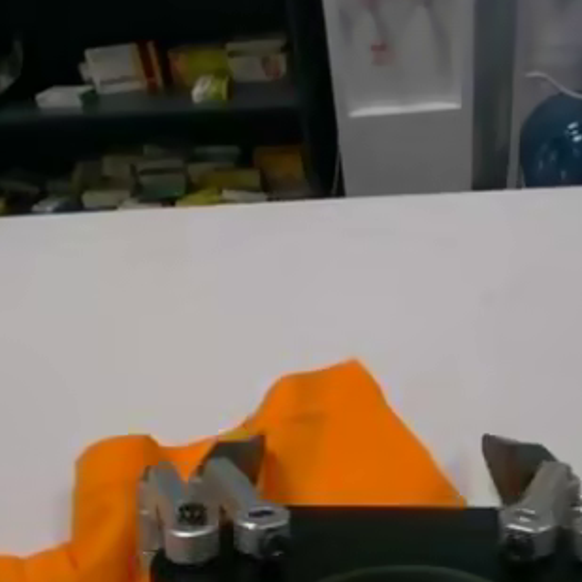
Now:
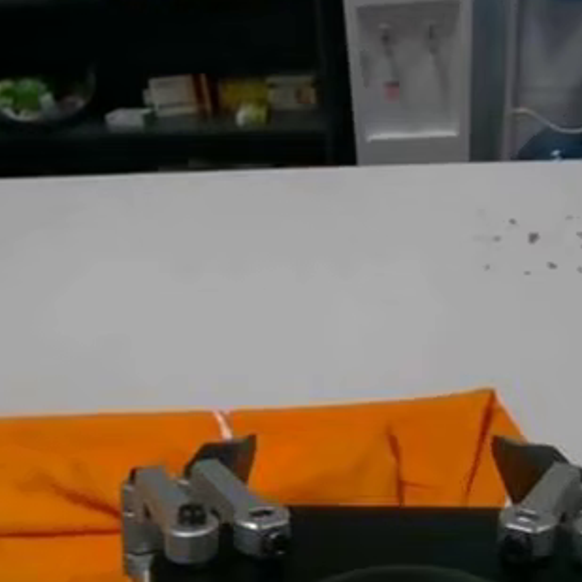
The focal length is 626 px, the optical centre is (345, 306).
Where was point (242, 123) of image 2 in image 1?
[198, 100]
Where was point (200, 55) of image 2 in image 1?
[147, 16]
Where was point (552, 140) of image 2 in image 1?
[566, 109]
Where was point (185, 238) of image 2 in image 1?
[60, 367]
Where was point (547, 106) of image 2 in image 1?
[559, 67]
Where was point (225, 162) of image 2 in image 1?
[183, 145]
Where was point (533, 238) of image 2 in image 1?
out of view
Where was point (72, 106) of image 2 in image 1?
out of view
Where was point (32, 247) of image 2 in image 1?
out of view
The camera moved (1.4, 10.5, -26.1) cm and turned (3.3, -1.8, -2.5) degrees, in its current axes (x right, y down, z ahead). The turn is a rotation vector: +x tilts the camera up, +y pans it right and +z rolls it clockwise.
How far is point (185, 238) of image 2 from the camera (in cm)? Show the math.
In image 1: (60, 367)
Lens distortion: small
With the camera's turn undone = (60, 367) rotated by (-3.3, 1.8, 2.5) degrees = (78, 391)
Parallax in y = 391 - 238 = 153 px
Pixels from centre = 391 - 306 = 85 px
Depth = (focal length · move down - pixels from centre · move ahead) / parallax = (626 · 10.5 - 85 · (-26.1)) / 153 = (6573 - (-2218.5)) / 153 = 8791.5 / 153 = 57.5 cm
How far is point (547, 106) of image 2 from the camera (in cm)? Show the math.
In image 1: (559, 67)
Lens distortion: small
With the camera's turn undone = (559, 67) rotated by (-3.3, 1.8, 2.5) degrees = (586, 115)
Parallax in x = 586 - 547 = 39 px
Pixels from centre = 586 - 345 = 241 px
Depth = (focal length · move right - pixels from centre · move ahead) / parallax = (626 · 1.4 - 241 · (-26.1)) / 39 = (876.4 - (-6290.1)) / 39 = 7166.5 / 39 = 183.8 cm
